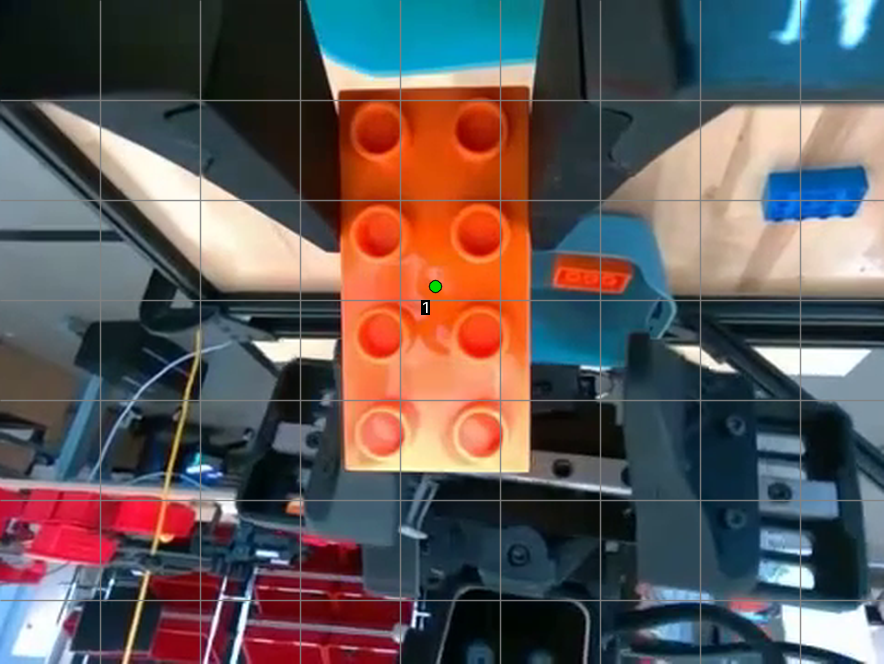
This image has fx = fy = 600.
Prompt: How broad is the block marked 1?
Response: Around 0.031 meters

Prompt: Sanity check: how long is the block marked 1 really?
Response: Around 0.063 meters

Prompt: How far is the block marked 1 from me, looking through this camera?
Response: Around 0.100 meters

